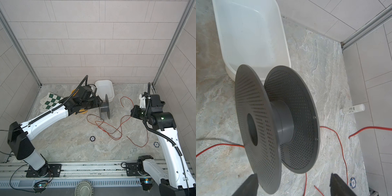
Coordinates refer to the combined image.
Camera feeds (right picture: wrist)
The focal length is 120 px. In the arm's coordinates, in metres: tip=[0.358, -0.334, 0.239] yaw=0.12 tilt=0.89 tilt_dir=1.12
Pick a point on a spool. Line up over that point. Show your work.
Spool: pixel (284, 120)
Where the gripper would land: (239, 157)
Error right in the picture ≈ 0.039 m
Error up in the picture ≈ 0.062 m
Picture right, in the arm's axes = (cos(yaw), sin(yaw)) = (cos(0.12), sin(0.12)) = (0.993, 0.120)
Picture up, in the arm's axes = (-sin(yaw), cos(yaw)) = (-0.120, 0.993)
Move = error right · picture right + error up · picture up = 0.039 · (0.993, 0.120) + 0.062 · (-0.120, 0.993) = (0.031, 0.066) m
Goal = tip + move = (0.358, -0.334) + (0.031, 0.066) = (0.389, -0.268) m
Distance to move = √(0.031² + 0.066²) = 0.073 m
Lined up already (within 0.02 m)? 0.073 ≥ 0.02, so no
